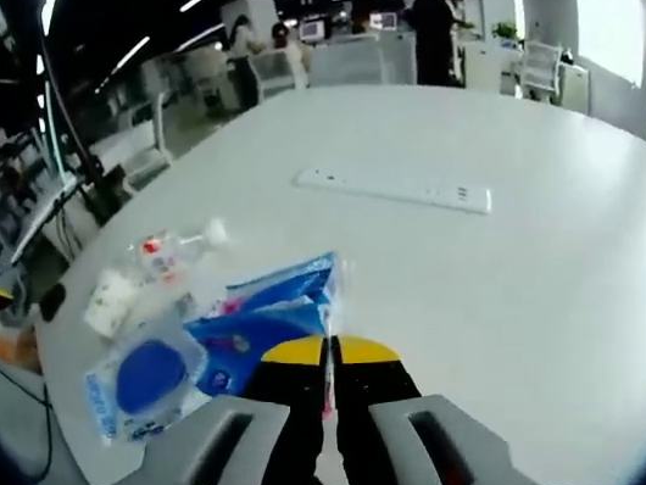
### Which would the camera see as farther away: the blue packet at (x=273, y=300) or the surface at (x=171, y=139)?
surface at (x=171, y=139)

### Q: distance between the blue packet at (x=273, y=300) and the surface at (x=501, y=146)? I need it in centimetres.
46.3

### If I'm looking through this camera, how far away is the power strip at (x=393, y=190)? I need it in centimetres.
33.6

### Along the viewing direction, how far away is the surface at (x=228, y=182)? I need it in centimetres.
45.1

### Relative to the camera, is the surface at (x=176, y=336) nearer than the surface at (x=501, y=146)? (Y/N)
Y

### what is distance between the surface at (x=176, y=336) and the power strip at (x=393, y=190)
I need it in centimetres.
32.1

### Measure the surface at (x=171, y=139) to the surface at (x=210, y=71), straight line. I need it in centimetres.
139.3

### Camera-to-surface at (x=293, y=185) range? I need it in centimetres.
39.4

